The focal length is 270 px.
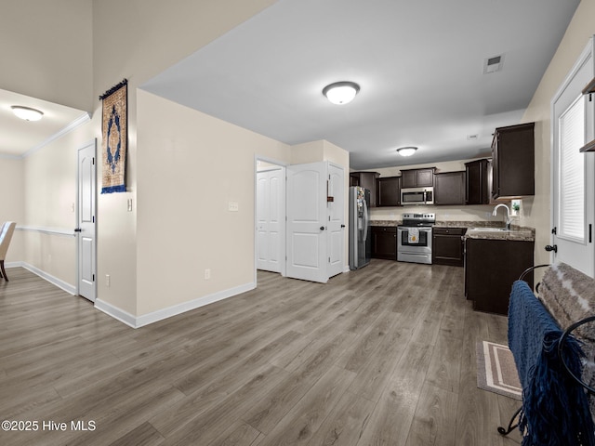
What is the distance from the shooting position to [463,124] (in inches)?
155

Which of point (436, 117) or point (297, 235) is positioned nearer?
point (436, 117)

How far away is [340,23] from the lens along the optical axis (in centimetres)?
189

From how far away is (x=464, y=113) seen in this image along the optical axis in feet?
11.6

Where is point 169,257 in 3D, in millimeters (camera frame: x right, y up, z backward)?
(-1478, -403, -3078)

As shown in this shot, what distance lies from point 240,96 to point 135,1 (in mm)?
1463

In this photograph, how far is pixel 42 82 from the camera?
10.3ft

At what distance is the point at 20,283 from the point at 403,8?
6501mm

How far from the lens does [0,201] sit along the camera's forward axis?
575cm

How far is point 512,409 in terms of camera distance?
159 centimetres

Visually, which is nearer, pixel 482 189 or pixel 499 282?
pixel 499 282

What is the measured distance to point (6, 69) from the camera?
288 cm

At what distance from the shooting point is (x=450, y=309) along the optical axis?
324 cm

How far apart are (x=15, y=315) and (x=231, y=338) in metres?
2.71

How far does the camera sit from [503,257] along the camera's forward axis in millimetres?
3088

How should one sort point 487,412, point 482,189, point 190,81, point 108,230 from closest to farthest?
point 487,412 → point 190,81 → point 108,230 → point 482,189

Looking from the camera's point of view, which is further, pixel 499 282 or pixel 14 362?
pixel 499 282

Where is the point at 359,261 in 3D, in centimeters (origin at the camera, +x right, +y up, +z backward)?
(134, -83, -575)

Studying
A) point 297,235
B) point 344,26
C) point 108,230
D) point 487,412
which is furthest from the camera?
point 297,235

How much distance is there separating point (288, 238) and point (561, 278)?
4.02m

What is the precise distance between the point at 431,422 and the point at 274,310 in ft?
6.66

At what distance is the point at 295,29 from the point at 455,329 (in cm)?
306

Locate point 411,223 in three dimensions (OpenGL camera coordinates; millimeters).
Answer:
(2985, -12, -6977)
